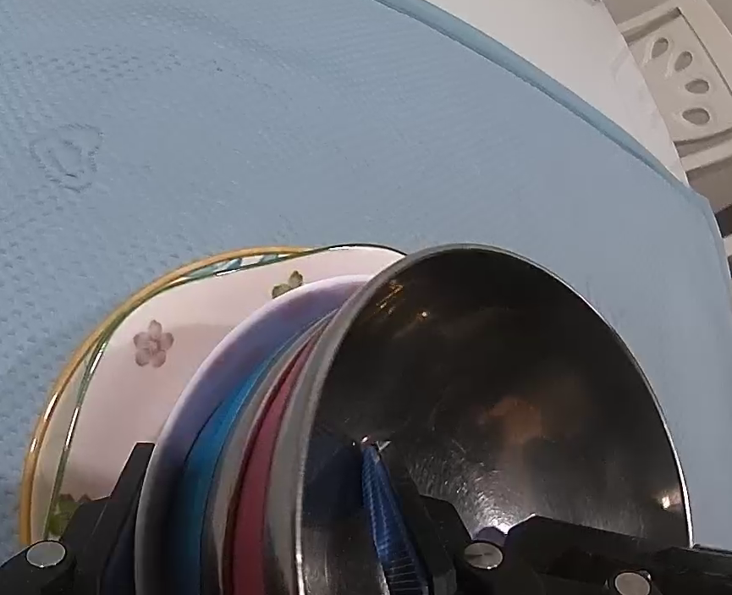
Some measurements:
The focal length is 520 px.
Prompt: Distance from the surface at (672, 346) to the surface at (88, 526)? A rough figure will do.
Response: around 43 centimeters

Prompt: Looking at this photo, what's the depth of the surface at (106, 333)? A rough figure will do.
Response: around 13 centimeters

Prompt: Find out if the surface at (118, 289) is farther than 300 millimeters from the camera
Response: no

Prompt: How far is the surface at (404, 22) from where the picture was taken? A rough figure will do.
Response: around 34 centimeters

